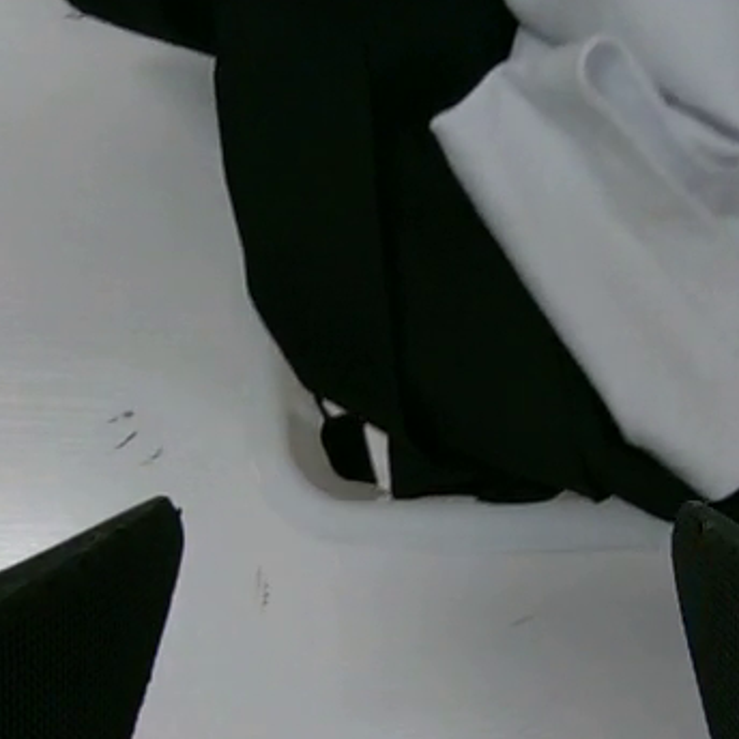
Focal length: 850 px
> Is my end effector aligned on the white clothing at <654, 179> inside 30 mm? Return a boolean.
False
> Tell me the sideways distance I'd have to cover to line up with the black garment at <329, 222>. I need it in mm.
left 32
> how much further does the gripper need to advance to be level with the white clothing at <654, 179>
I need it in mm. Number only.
125
